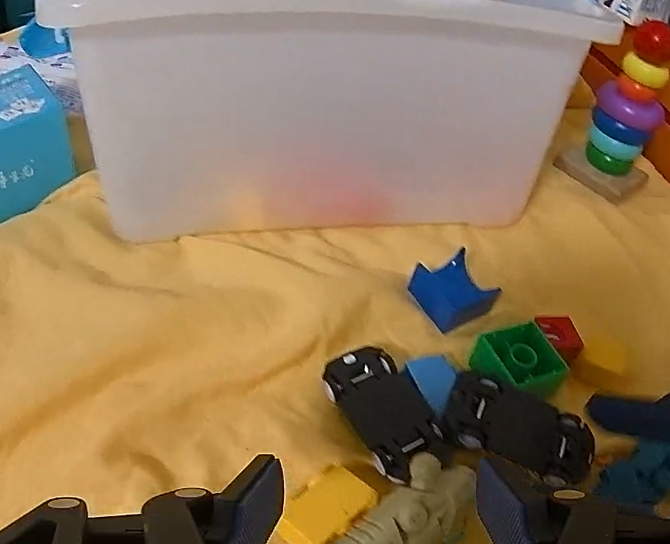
[request] depth of pixel [288, 178] relative to pixel [629, 409], how much more
Use inches. A rough figure will do.
[reply] 5
[request] Looking at this photo, what's the depth of pixel [404, 39]? Use inches. A rough figure will do.
[reply] 9
[request] What is the distance between pixel [266, 93] and pixel [629, 409], measured point to point? Use inches. A rough figure will do.
[reply] 8
[request] Can you tell how far pixel [266, 93] is from the camera? Use inches. A rough figure will do.
[reply] 10
[request] how far away is pixel [200, 6] from the camera in this shot
Use inches. A rough figure will do.
[reply] 8
